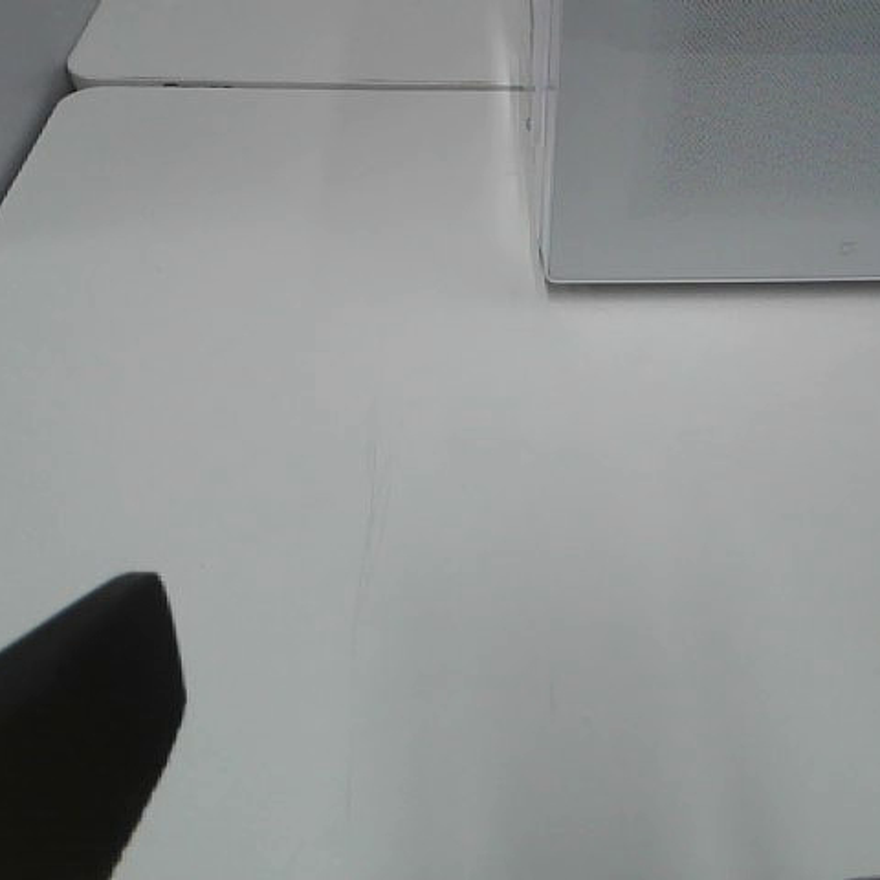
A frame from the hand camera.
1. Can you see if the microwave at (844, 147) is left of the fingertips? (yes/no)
no
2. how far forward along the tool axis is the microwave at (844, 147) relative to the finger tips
0.397 meters
